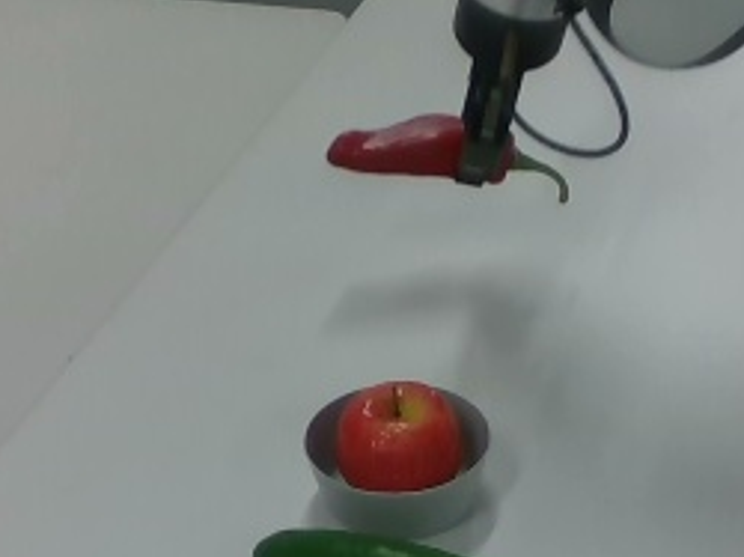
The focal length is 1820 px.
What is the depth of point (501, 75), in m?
1.20
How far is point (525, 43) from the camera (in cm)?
117.7
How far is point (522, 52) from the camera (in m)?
1.18
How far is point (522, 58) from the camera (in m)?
1.19
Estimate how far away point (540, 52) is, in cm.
118.9
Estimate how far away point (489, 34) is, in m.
1.18
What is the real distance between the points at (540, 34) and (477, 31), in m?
0.04
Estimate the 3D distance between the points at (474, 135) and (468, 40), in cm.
6.3
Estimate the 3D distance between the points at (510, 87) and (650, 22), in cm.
20.8
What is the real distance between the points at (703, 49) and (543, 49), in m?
0.18
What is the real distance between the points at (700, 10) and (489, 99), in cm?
23.6
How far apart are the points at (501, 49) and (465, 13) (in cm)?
3.3
